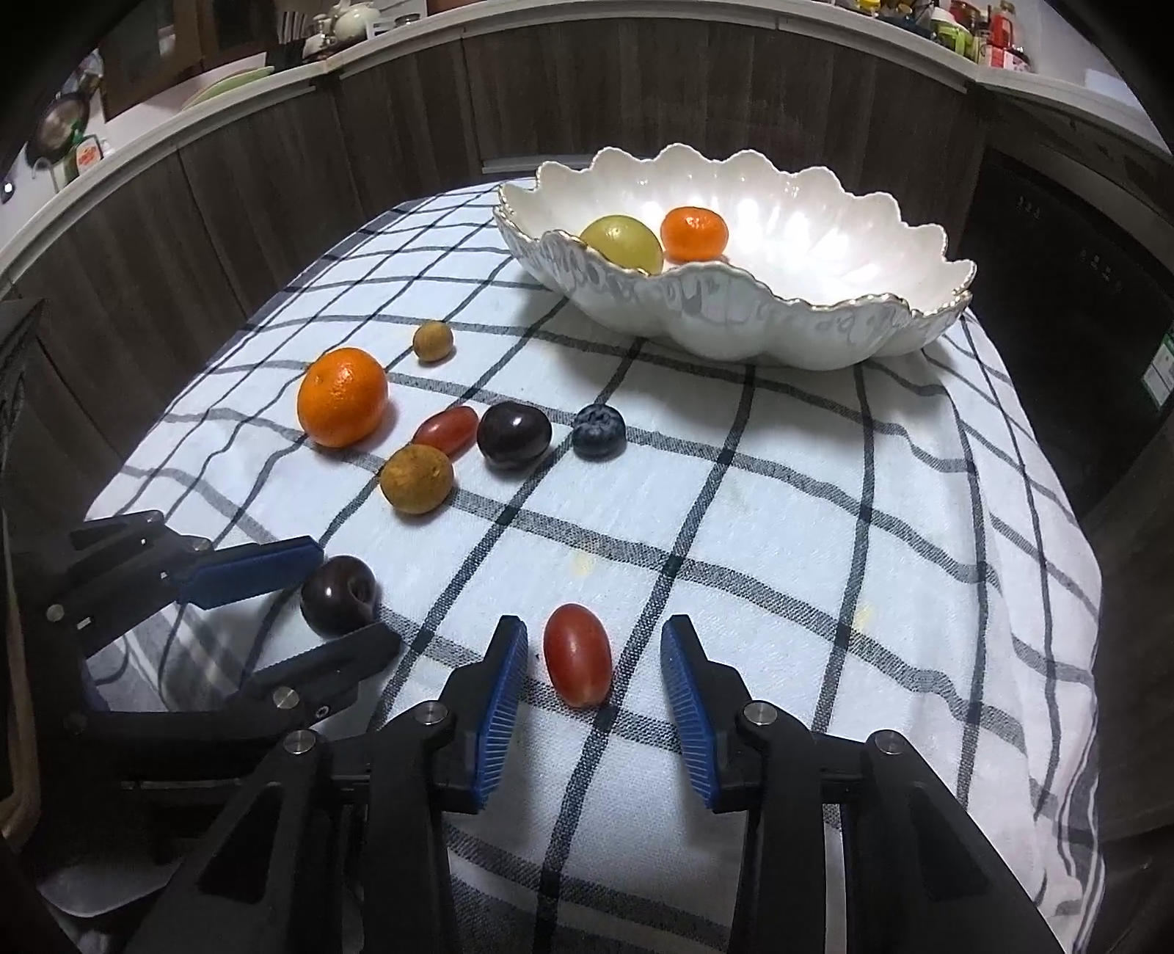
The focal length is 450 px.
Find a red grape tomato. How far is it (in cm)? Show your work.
Location: (577, 664)
Endpoints: (545, 662), (611, 649)
Size in pixels = √((611 − 545)² + (662 − 649)²) = 67 px
True size ≈ 1.8 cm
Depth = focal length × true size / size in pixels = 450 × 1.8 / 67 = 12.1 cm
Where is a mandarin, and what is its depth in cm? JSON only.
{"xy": [694, 233], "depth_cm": 24.0}
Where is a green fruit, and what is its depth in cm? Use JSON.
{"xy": [622, 239], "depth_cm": 20.1}
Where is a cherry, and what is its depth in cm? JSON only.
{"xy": [338, 593], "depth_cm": 12.4}
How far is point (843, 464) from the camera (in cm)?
16.8
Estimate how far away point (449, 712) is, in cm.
7.7
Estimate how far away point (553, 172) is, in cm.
25.8
